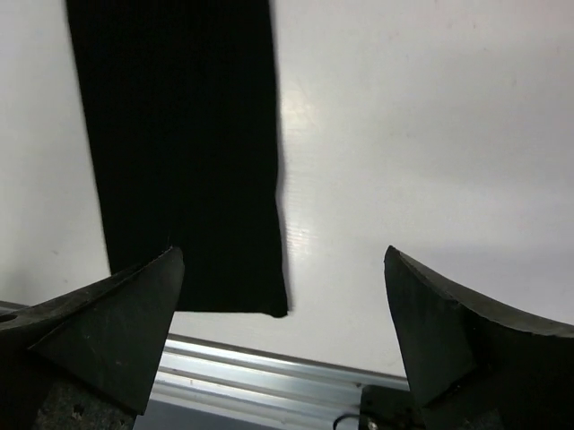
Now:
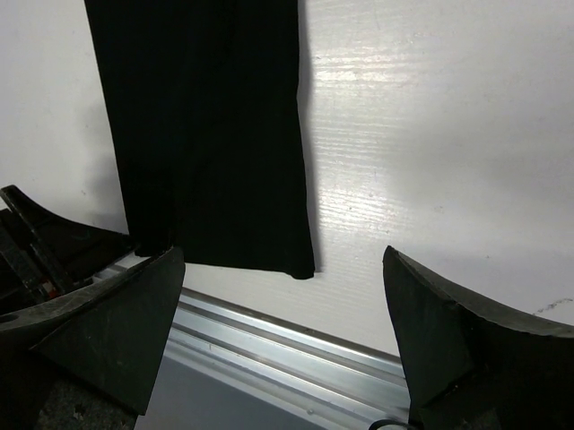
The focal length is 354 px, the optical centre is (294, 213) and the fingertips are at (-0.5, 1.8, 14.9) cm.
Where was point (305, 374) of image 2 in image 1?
[278, 391]
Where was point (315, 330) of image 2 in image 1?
[286, 355]
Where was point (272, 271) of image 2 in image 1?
[251, 312]
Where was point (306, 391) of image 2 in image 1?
[279, 405]
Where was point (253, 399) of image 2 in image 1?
[233, 421]
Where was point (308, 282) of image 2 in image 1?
[282, 319]
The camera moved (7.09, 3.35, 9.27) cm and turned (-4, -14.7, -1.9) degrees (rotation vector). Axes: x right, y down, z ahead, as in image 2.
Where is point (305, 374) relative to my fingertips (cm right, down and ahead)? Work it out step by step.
In image 1: (278, 391)
Lens distortion: small
Corrected for the turn = (278, 391) rotated by (4, 14.7, 1.9) degrees = (364, 365)
Parallax in x = 364 - 305 = 59 px
Pixels from centre = 364 - 294 = 70 px
Depth = (focal length * move right - pixels from centre * move ahead) / parallax = (354 * 7.09 - 70 * 9.27) / 59 = (2509.86 - 648.9) / 59 = 1860.96 / 59 = 31.5 cm
Right of the camera = (x - centre x) * depth / focal length = (305 - 294) * 31.5 / 354 = 1.0 cm
Down from the camera = (y - centre y) * depth / focal length = (374 - 213) * 31.5 / 354 = 14.3 cm
From the fingertips = (right, down, depth) - fingertips = (1.0, 14.3, 31.5) - (-0.5, 1.8, 14.9) = (1.5, 12.5, 16.6) cm
Is that point where the fingertips would close? no
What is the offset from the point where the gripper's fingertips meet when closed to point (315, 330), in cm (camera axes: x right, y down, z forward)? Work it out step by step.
In image 1: (286, 355)
Lens distortion: small
Corrected for the turn = (286, 355) rotated by (4, 14.7, 1.9) degrees = (373, 331)
Parallax in x = 373 - 315 = 58 px
Pixels from centre = 373 - 294 = 79 px
Depth = (focal length * move right - pixels from centre * move ahead) / parallax = (354 * 7.09 - 79 * 9.27) / 58 = (2509.86 - 732.33) / 58 = 1777.53 / 58 = 30.6 cm
Right of the camera = (x - centre x) * depth / focal length = (315 - 294) * 30.6 / 354 = 1.8 cm
Down from the camera = (y - centre y) * depth / focal length = (330 - 213) * 30.6 / 354 = 10.1 cm
From the fingertips = (right, down, depth) - fingertips = (1.8, 10.1, 30.6) - (-0.5, 1.8, 14.9) = (2.3, 8.3, 15.7) cm
Is that point where the fingertips would close? no
